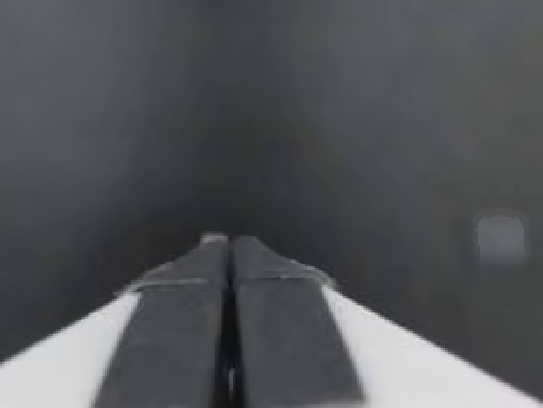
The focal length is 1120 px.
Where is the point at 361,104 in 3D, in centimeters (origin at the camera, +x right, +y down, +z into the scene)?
(3.5, -3.9, 43.9)

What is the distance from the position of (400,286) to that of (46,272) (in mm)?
123

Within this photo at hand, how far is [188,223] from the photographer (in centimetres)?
40.1

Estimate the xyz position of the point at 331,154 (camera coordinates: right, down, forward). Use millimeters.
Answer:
(23, -19, 424)

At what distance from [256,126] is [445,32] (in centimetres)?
9.5

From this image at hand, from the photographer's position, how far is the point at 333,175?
41.8 centimetres

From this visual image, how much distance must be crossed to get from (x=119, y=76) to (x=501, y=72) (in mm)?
153

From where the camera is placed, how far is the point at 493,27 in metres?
0.469

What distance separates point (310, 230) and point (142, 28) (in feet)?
0.379

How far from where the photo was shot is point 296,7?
466mm

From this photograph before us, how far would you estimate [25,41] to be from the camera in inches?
17.48

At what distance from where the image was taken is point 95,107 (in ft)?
1.403

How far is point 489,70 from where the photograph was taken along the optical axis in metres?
0.455

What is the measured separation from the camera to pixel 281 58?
0.450 meters

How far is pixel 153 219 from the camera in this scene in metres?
0.401

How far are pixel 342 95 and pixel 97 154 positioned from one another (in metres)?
0.099

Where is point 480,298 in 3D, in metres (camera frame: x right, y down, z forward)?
(0.073, 0.033, 0.394)

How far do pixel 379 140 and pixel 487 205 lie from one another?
4.8 centimetres
